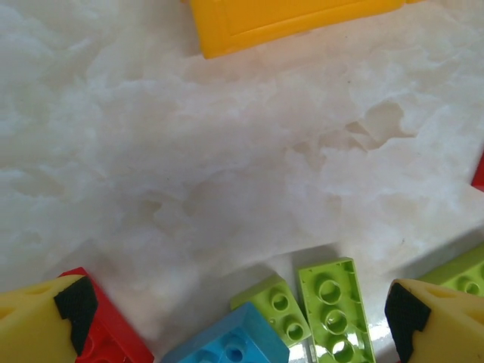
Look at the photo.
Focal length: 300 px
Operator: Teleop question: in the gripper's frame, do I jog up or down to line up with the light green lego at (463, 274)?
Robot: You'd move down.
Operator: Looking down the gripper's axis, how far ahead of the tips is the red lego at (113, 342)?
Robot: About 2.6 cm, forward only.
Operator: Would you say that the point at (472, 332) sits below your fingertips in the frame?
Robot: Yes.
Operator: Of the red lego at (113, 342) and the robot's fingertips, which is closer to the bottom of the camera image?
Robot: The red lego at (113, 342) is nearer the bottom of the camera image than the robot's fingertips.
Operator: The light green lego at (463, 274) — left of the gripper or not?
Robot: no
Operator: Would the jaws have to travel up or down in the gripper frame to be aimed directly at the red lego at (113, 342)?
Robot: Shift down.
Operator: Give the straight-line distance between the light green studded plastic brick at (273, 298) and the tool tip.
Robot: It measures 6.1 cm.
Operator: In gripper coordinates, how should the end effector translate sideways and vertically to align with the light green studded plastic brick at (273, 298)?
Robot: You'd move 1.7 cm right and 4.4 cm down.
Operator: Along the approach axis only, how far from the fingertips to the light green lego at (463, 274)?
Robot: Around 5.5 cm to go.
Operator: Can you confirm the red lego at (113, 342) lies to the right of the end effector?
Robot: no
